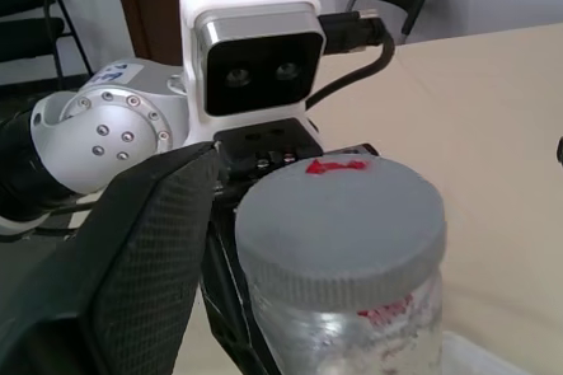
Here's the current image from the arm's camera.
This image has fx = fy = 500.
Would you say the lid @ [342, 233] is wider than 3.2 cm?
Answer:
Yes
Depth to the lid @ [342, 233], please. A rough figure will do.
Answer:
10 cm
